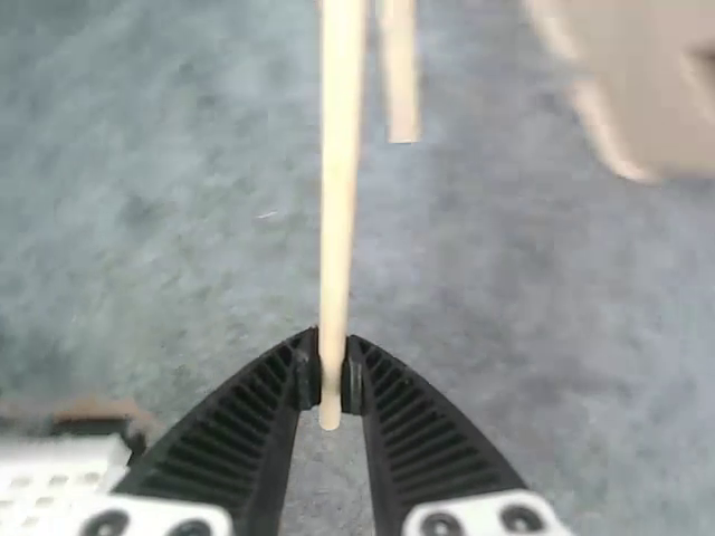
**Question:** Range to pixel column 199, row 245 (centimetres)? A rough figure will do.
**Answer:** 18 cm

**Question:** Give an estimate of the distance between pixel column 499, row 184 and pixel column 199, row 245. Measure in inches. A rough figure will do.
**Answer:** 4 in

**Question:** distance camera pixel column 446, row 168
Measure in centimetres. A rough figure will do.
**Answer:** 19 cm

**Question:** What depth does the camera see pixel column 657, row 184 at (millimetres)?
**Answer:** 205 mm

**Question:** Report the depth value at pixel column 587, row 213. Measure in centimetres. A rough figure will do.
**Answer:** 20 cm

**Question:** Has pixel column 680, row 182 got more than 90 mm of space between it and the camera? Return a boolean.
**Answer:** true

